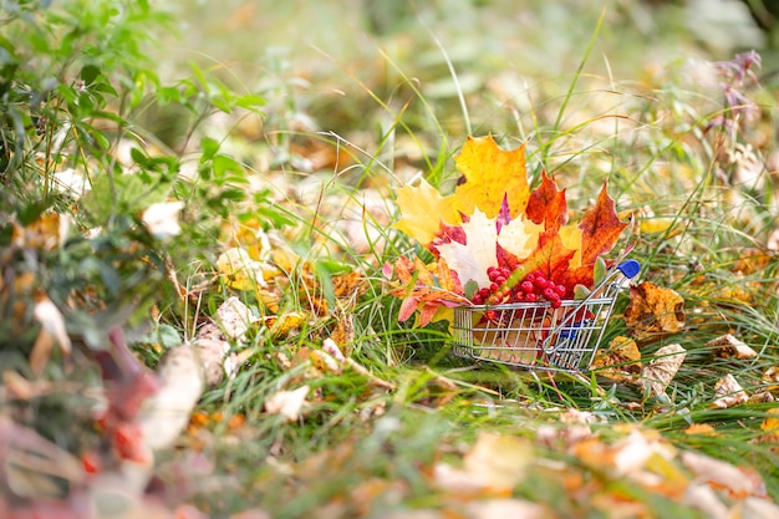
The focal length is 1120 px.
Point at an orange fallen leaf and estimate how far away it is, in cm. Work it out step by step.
Location: (490, 178)
Edges: (468, 137), (513, 217)
Apparent size = √((513 - 468)² + (217 - 137)²) = 92 px
Real size ≈ 5.8 cm
Depth = focal length × real size / apparent size = 1120 × 5.8 / 92 = 70.6 cm
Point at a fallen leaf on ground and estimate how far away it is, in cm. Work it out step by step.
Location: (488, 466)
Edges: (437, 483), (533, 451)
Apparent size = √((533 - 437)² + (483 - 451)²) = 101 px
Real size ≈ 4.7 cm
Depth = focal length × real size / apparent size = 1120 × 4.7 / 101 = 52.1 cm
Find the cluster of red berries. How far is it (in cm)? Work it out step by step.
Location: (519, 290)
Edges: (477, 290), (565, 291)
Apparent size = √((565 - 477)² + (291 - 290)²) = 88 px
Real size ≈ 5.4 cm
Depth = focal length × real size / apparent size = 1120 × 5.4 / 88 = 68.7 cm
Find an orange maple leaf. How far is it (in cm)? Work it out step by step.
Location: (600, 228)
Edges: (589, 265), (606, 183)
Apparent size = √((606 - 589)² + (265 - 183)²) = 84 px
Real size ≈ 5.2 cm
Depth = focal length × real size / apparent size = 1120 × 5.2 / 84 = 69.3 cm
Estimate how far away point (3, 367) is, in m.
0.53
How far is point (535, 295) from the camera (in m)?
0.68
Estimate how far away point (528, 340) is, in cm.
68.9
